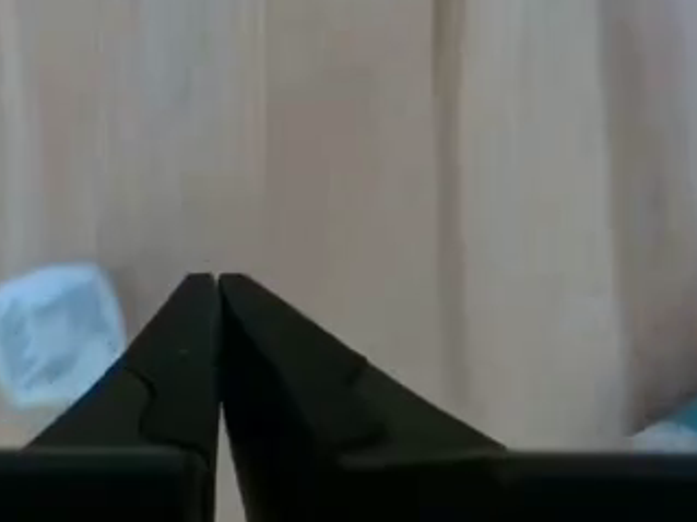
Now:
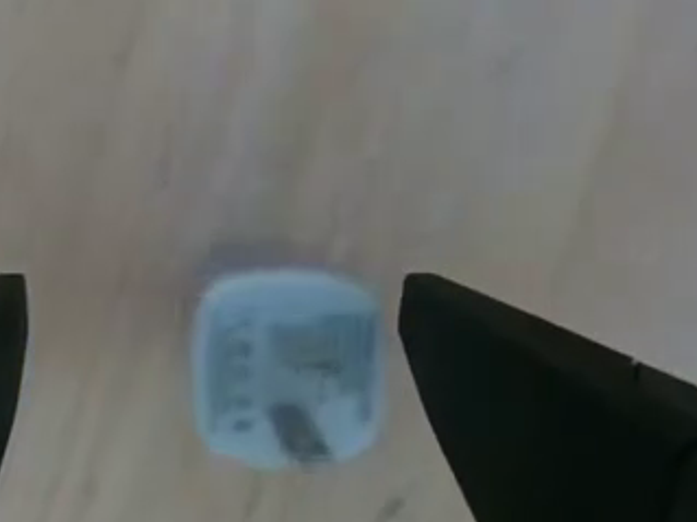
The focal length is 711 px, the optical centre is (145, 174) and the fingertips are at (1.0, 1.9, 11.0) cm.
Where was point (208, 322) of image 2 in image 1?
out of view
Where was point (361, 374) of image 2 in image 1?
[100, 319]
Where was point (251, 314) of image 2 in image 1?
[16, 304]
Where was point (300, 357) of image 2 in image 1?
[56, 321]
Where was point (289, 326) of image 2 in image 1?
[43, 304]
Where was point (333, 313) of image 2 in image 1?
[70, 286]
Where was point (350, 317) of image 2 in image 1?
[82, 286]
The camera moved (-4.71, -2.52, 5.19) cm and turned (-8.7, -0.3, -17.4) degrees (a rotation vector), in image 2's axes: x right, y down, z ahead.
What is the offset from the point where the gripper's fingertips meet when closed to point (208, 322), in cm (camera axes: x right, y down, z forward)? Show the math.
In image 1: out of view, so can't triangulate
Estimated depth ≈ 11.1 cm
Right of the camera = (x - centre x) × depth / focal length = (208 - 145) × 11.1 / 711 = 1.0 cm
Down from the camera = (y - centre y) × depth / focal length = (322 - 174) × 11.1 / 711 = 2.3 cm
Offset = (right, down, depth) - fingertips = (1.0, 2.3, 11.1) - (1.0, 1.9, 11.0) = (0.0, 0.4, 0.1) cm
Is that point where the fingertips would close? yes
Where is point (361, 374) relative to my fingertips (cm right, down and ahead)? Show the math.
In image 1: (100, 319)
Lens distortion: small
With the camera's turn undone = (100, 319) rotated by (8.7, 0.3, 17.4) degrees = (80, 192)
Parallax in x = 80 - 361 = -281 px
Pixels from centre = 80 - 145 = -65 px
Depth = (focal length × move right - pixels from centre × move ahead) / parallax = (711 × (-4.71) - (-65) × 5.19) / (-281) = (-3348.81 - (-337.35)) / (-281) = -3011.46 / (-281) = 10.7 cm
Right of the camera = (x - centre x) × depth / focal length = (361 - 145) × 10.7 / 711 = 3.3 cm
Down from the camera = (y - centre y) × depth / focal length = (374 - 174) × 10.7 / 711 = 3.0 cm
Offset = (right, down, depth) - fingertips = (3.3, 3.0, 10.7) - (1.0, 1.9, 11.0) = (2.3, 1.1, -0.3) cm
Is that point where the fingertips would close? maybe
